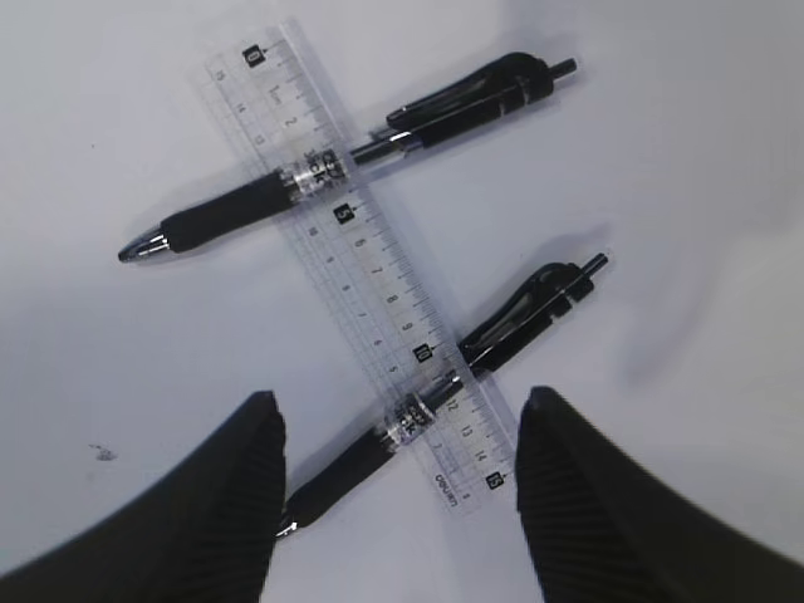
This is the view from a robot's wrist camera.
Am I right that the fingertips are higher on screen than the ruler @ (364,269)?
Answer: no
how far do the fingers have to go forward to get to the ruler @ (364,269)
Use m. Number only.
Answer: 0.071
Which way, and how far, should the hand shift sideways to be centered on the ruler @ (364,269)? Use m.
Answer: left 0.009
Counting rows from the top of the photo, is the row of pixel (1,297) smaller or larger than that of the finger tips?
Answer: smaller
